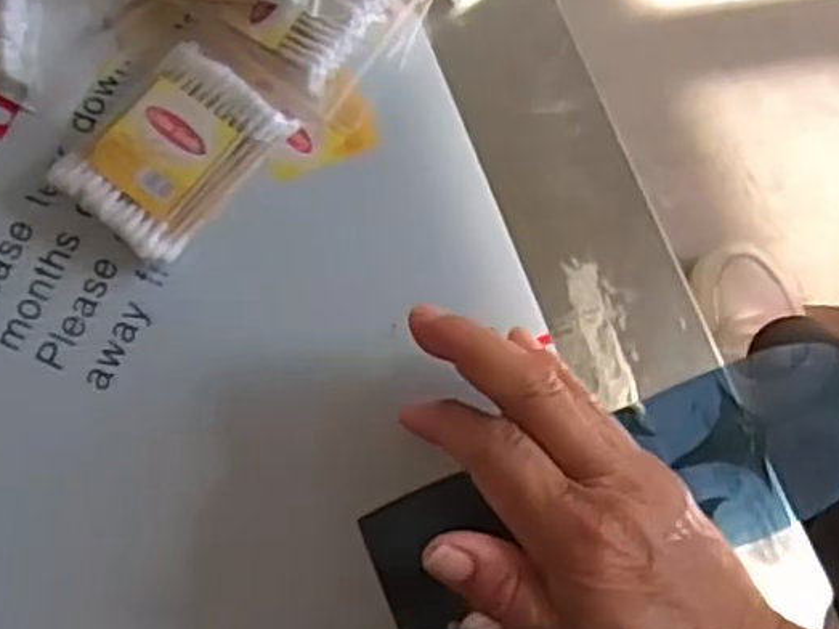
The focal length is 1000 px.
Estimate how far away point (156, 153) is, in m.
0.37
